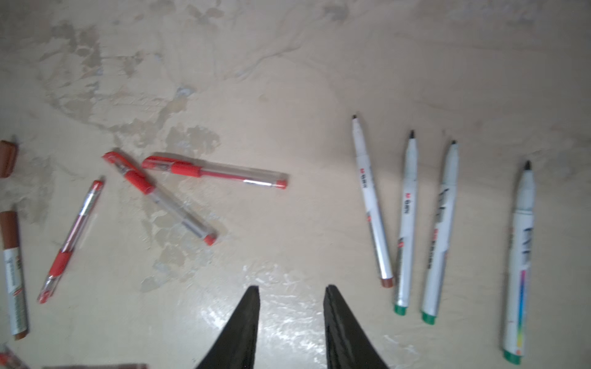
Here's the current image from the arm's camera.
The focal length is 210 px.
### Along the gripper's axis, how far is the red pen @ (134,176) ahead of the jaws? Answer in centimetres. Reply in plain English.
Close to 13.0cm.

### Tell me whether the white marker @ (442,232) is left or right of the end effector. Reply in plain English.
Right.

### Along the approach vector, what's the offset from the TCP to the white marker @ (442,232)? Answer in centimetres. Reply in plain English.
The white marker @ (442,232): 6.4cm.

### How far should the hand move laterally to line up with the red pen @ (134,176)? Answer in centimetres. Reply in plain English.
16.4cm left to line up with the red pen @ (134,176).

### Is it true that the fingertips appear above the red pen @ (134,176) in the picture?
No.

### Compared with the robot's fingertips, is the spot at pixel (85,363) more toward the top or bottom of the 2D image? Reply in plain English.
The spot at pixel (85,363) is nearer the bottom of the 2D image than the robot's fingertips.

